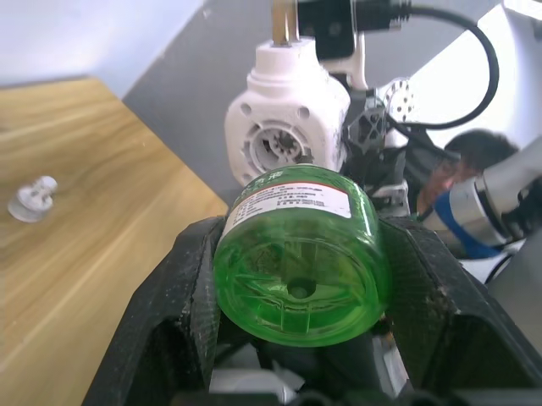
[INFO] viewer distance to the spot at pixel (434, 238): 0.075 meters
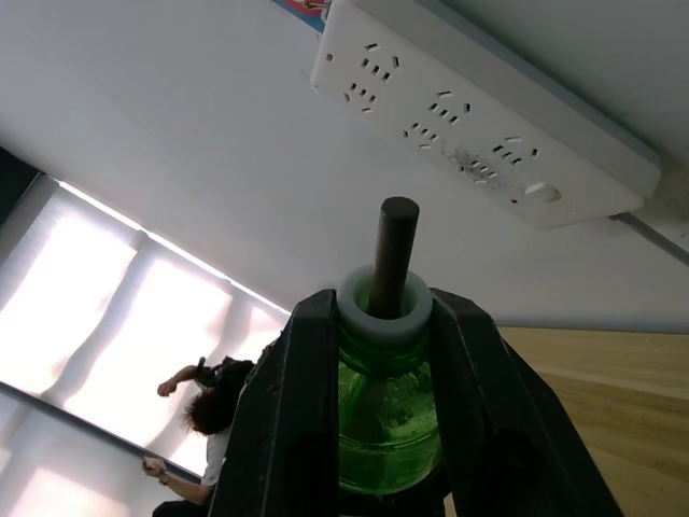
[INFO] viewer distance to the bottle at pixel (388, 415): 0.097 meters
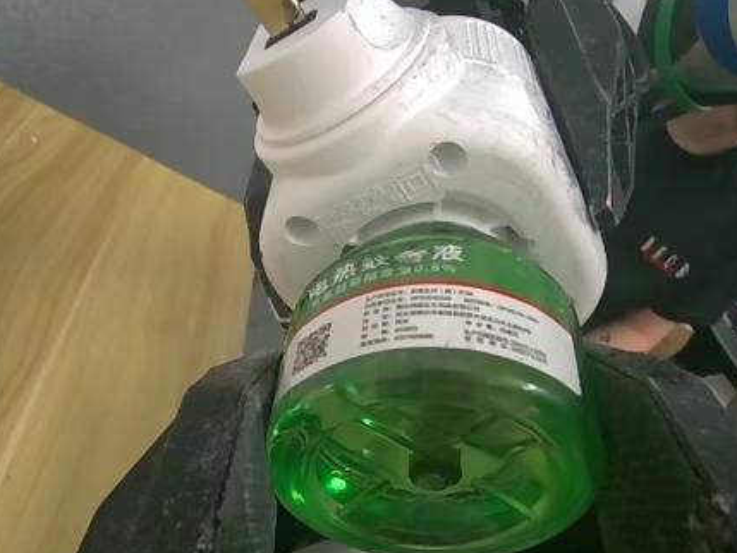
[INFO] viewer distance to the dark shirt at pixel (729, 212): 0.873 meters
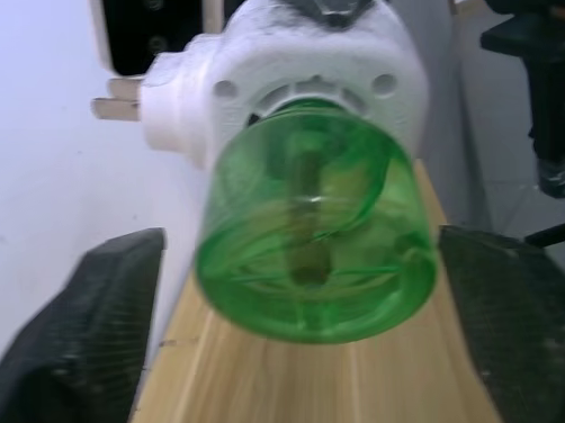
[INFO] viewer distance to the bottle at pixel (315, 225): 0.088 meters
